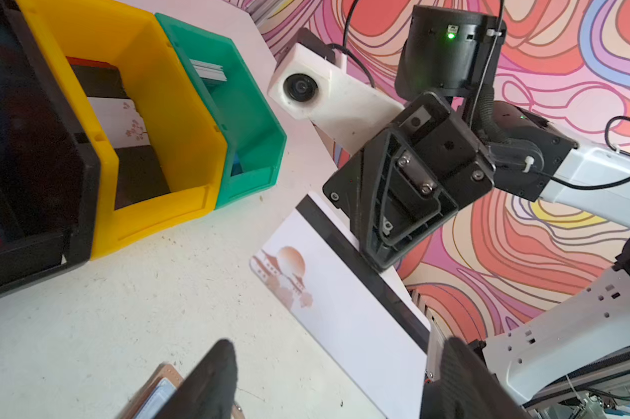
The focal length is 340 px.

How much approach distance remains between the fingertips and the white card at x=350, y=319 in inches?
1.1 inches
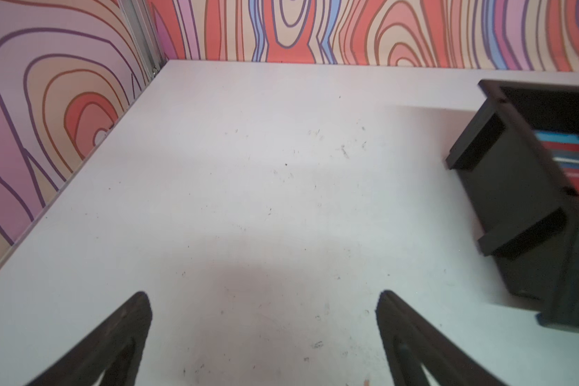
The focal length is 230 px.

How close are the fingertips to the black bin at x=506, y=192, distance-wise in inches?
8.3 inches
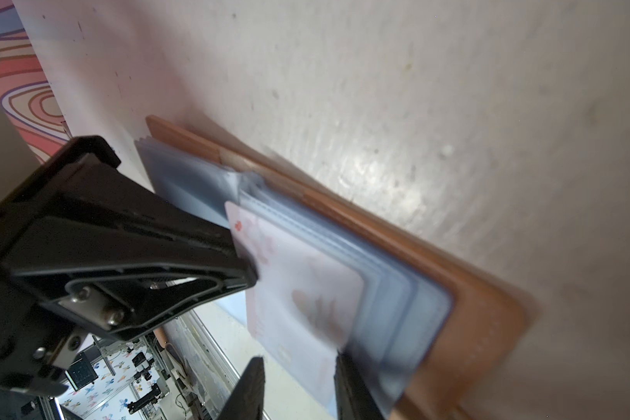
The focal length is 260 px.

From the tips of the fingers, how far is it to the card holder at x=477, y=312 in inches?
2.4 inches
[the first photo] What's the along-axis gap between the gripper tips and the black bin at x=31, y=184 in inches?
4.7 inches
